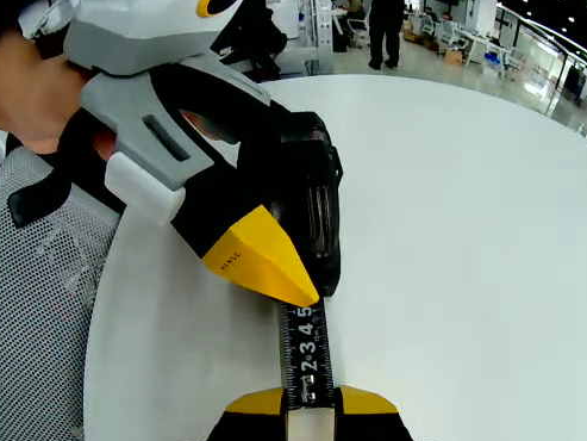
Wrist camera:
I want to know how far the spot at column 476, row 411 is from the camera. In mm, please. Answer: 83 millimeters
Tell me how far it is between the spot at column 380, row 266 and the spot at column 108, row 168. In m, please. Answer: 0.153 meters
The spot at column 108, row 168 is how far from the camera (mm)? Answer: 71 millimeters
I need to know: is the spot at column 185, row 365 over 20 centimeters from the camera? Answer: no
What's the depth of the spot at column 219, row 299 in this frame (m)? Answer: 0.152 meters
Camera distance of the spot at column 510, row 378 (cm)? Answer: 8.8 centimeters
